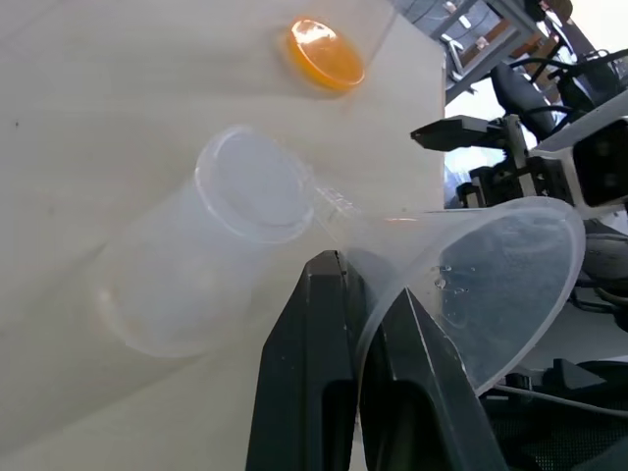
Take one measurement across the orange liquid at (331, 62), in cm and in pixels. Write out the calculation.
Actual span: about 8.7 cm
Edge pixels: (293, 24), (355, 86)
Span in the image = sqrt((355 - 293)^2 + (86 - 24)^2) = 88 px
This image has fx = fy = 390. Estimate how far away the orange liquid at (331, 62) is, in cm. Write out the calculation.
Distance = focal length * actual span / span in the image = 390 * 8.7 / 88 = 38.6 cm
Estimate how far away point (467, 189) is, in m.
0.284
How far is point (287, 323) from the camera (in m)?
0.068
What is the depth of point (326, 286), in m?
0.074
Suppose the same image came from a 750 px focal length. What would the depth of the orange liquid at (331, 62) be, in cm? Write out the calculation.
Distance = focal length * actual span / span in the image = 750 * 8.7 / 88 = 74.1 cm
